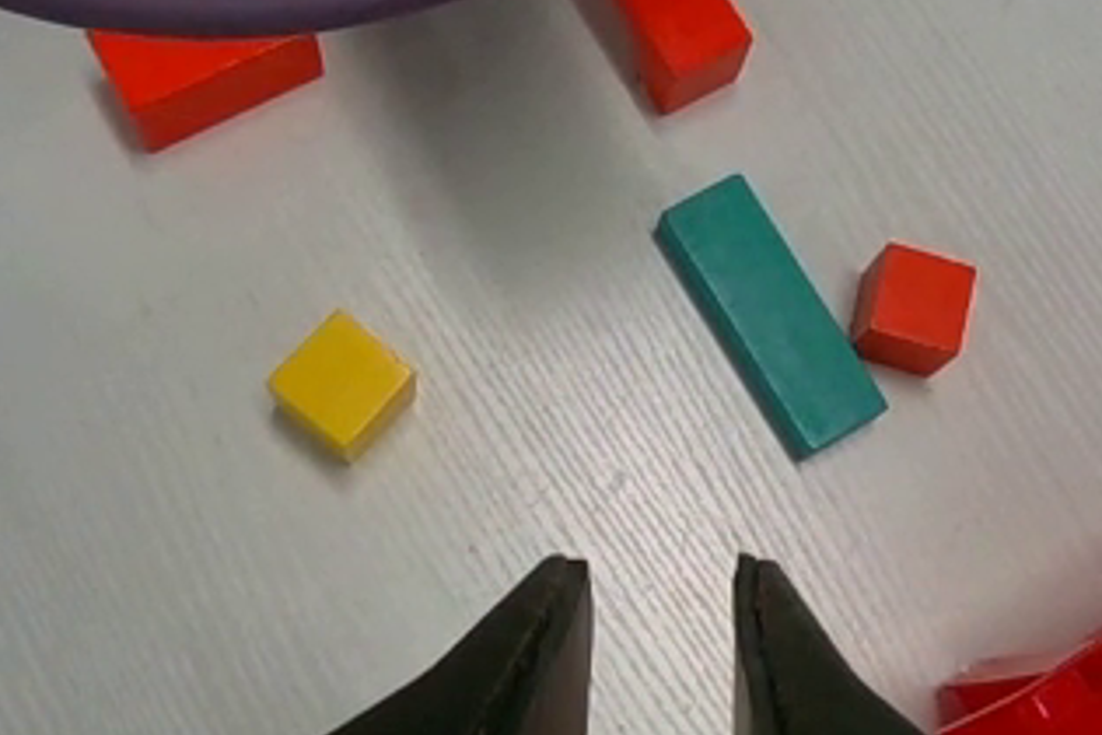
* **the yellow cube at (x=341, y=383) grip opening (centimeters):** 2.7
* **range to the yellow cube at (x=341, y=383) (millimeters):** 325
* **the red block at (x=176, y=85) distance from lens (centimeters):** 33.3
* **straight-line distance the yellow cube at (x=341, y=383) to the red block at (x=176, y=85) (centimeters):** 8.5
